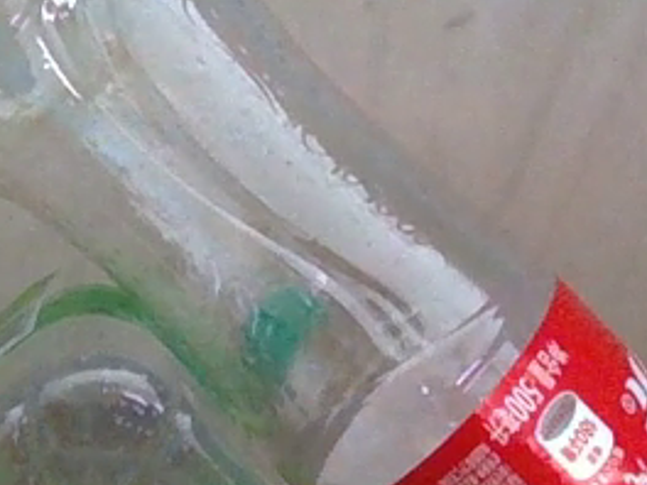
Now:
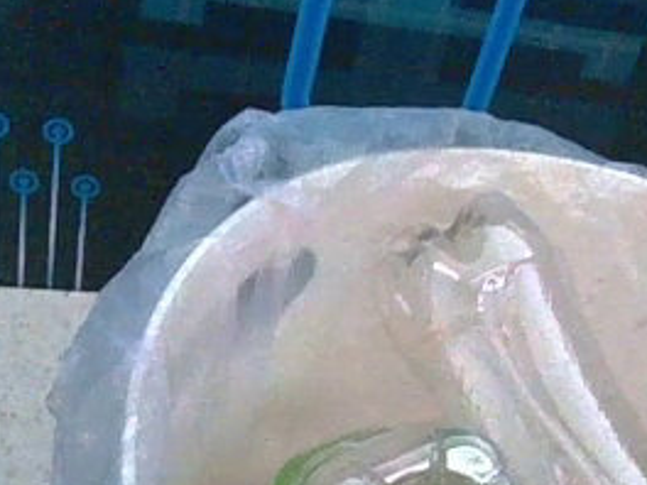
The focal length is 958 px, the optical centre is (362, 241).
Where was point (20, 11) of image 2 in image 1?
out of view
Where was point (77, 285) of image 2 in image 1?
out of view
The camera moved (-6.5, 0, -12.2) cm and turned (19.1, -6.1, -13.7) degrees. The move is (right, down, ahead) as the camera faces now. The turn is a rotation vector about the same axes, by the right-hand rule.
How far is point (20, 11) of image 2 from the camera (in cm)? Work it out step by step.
Match in image 1: out of view, so can't triangulate
Estimated depth ≈ 51.8 cm
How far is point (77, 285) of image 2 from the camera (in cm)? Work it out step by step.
Match in image 1: out of view, so can't triangulate
Estimated depth ≈ 64.3 cm
